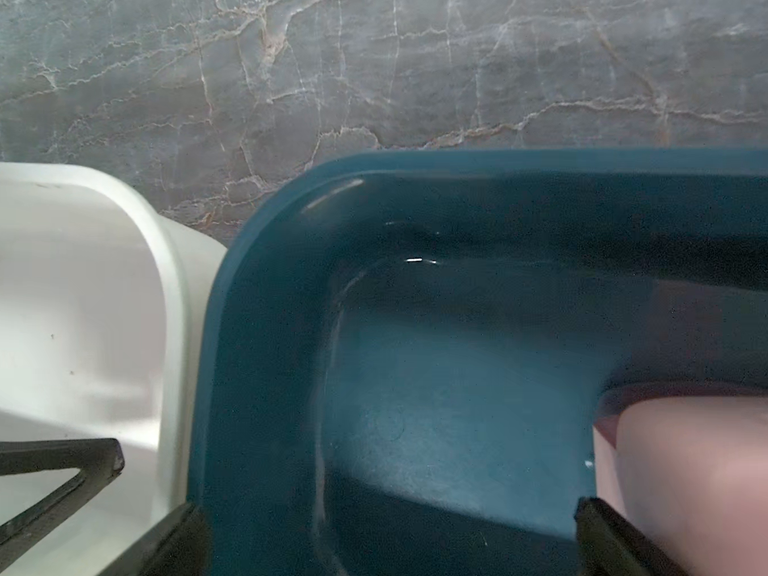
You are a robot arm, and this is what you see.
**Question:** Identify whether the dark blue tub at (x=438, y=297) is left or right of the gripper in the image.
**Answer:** right

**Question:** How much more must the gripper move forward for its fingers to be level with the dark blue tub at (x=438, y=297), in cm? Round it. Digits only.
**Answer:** 8

